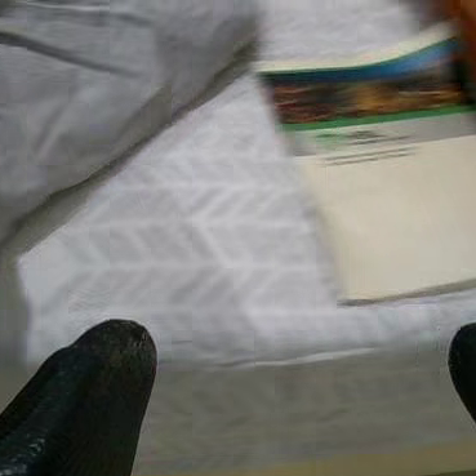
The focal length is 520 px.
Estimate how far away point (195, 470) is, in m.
0.456
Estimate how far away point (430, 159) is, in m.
0.400
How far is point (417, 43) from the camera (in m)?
0.485
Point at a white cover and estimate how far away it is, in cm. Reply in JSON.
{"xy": [192, 241], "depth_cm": 34.7}
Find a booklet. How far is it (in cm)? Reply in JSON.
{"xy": [434, 203], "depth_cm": 37.7}
